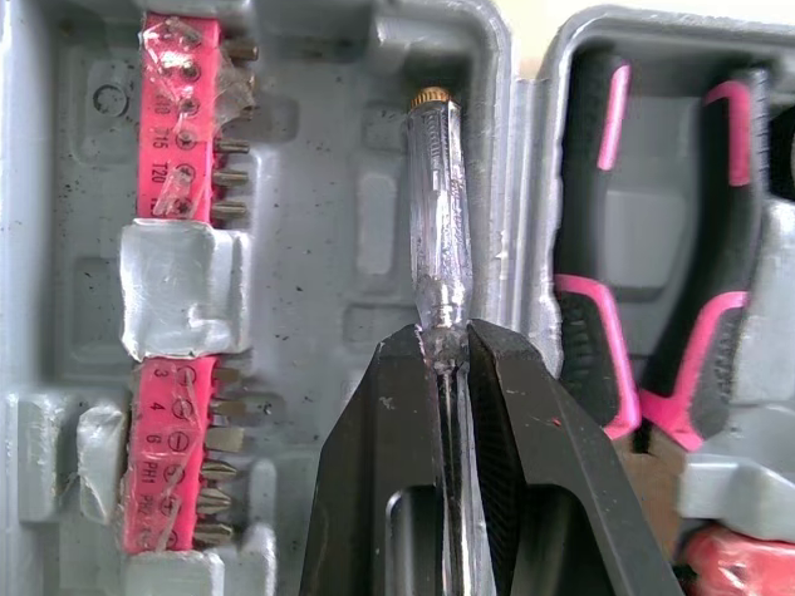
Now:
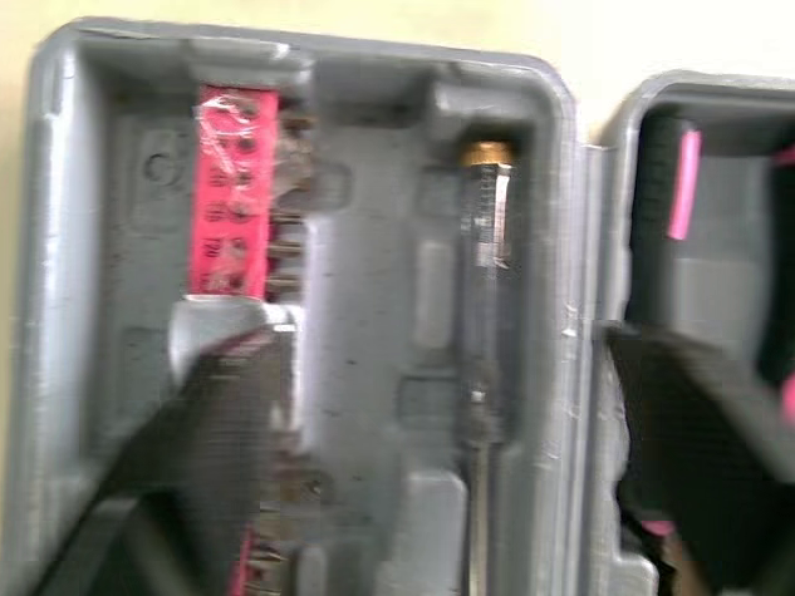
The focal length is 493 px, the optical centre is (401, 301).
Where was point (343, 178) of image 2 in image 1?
[290, 112]
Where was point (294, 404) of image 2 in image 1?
[244, 326]
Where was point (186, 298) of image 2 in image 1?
[135, 221]
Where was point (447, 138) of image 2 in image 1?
[388, 71]
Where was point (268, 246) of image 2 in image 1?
[214, 173]
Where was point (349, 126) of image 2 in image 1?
[295, 59]
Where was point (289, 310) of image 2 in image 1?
[237, 236]
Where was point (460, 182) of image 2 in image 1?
[402, 117]
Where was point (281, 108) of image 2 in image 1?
[225, 37]
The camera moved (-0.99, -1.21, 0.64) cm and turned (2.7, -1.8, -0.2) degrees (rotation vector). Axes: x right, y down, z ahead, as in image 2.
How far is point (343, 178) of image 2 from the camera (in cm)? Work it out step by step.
Match in image 1: (290, 112)
Lens distortion: small
Corrected for the turn = (290, 112) rotated by (-2.7, 1.8, 0.2) degrees = (308, 139)
Disparity in y = 139 - 178 = -39 px
Pixels from centre = 139 - 301 = -162 px
Depth = (focal length * move down - pixels from centre * move ahead) / disparity = (493 * (-1.21) - (-162) * 0.64) / (-39) = (-596.53 - (-103.68)) / (-39) = -492.85 / (-39) = 12.6 cm
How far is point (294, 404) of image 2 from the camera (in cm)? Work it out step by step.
Match in image 1: (244, 326)
Lens distortion: small
Corrected for the turn = (244, 326) rotated by (-2.7, 1.8, 0.2) degrees = (260, 349)
Disparity in y = 349 - 404 = -55 px
Pixels from centre = 349 - 301 = 48 px
Depth = (focal length * move down - pixels from centre * move ahead) / disparity = (493 * (-1.21) - 48 * 0.64) / (-55) = (-596.53 - 30.72) / (-55) = -627.25 / (-55) = 11.4 cm
